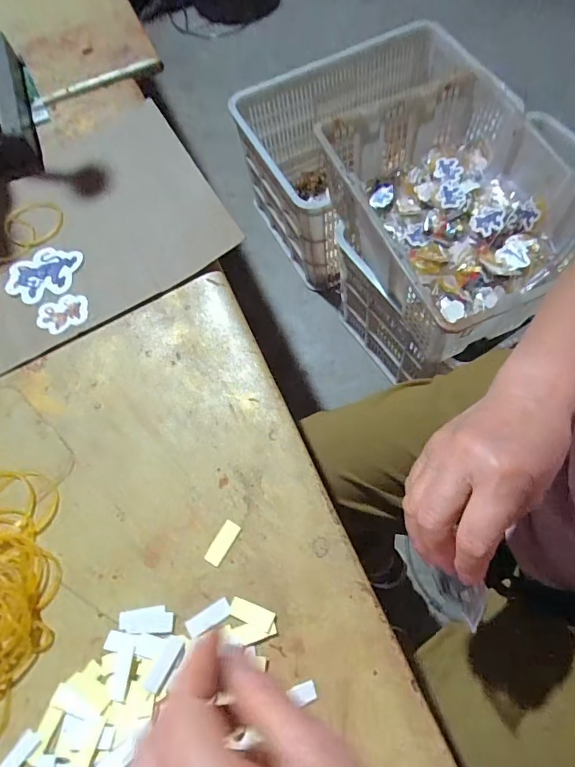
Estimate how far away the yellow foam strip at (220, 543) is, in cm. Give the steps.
Endpoints: (235, 522), (209, 564)
Real size ≈ 3.2 cm
Size in pixels = sqrt((235 - 209)^2 + (564 - 522)^2) = 49 px
Focal length ≈ 440 px
Depth = focal length * real size / size in pixels = 440 * 3.2 / 49 = 28.7 cm
